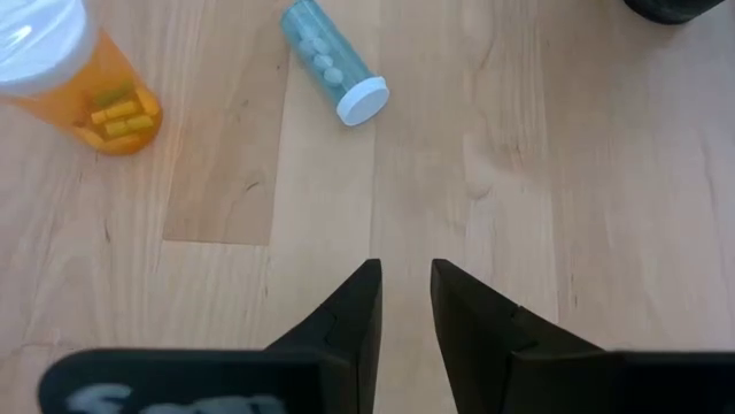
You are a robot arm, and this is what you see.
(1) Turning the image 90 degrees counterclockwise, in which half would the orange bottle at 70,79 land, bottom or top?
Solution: bottom
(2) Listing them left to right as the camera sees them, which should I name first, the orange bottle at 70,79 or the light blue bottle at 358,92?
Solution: the orange bottle
